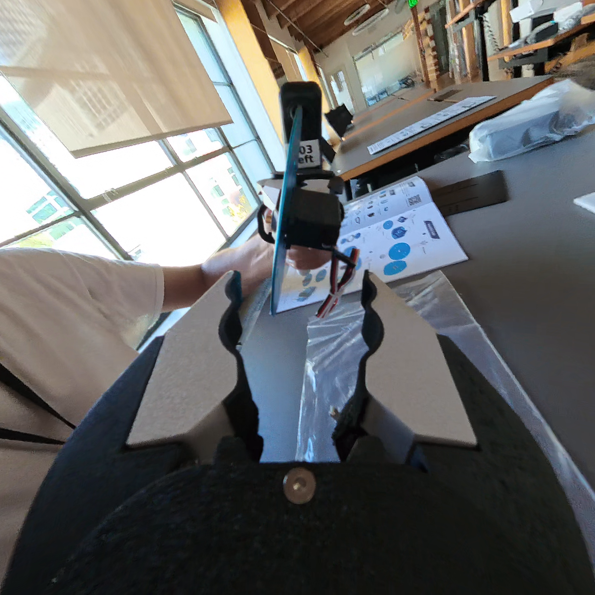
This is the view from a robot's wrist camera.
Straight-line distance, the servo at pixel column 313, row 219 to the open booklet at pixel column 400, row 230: 0.35 m.
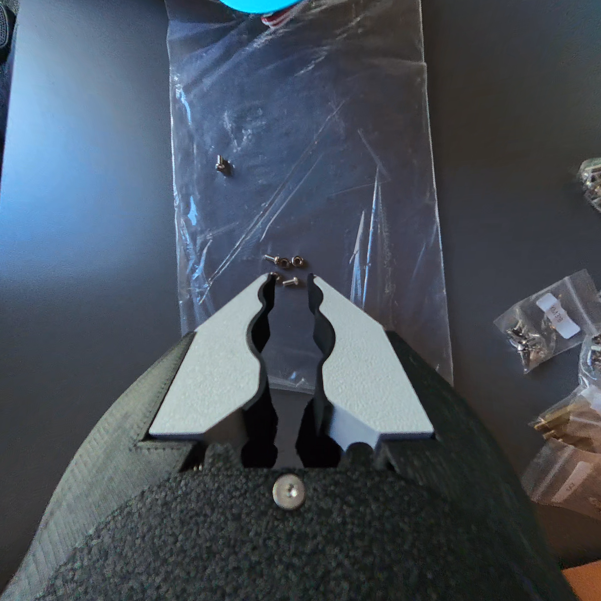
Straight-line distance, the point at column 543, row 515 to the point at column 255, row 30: 0.36 m.
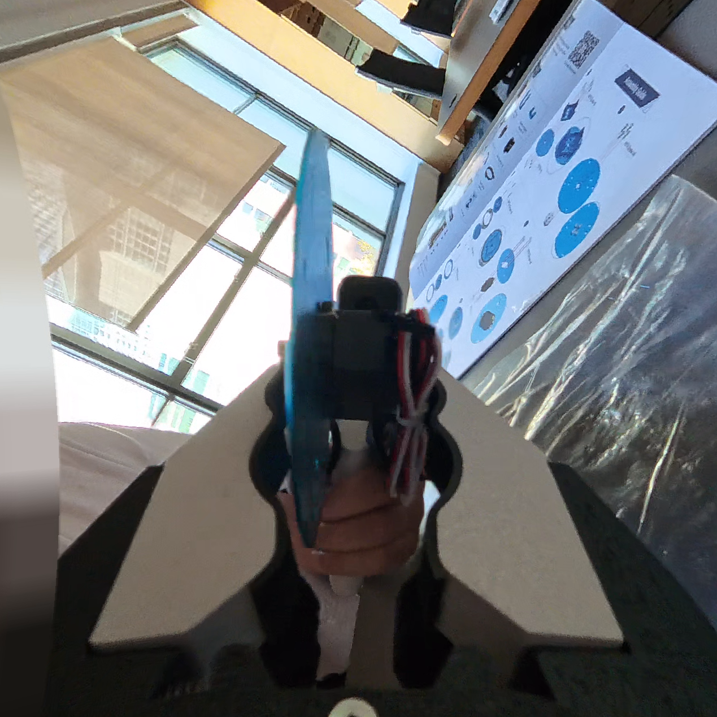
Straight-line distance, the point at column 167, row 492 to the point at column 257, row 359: 2.54 m.
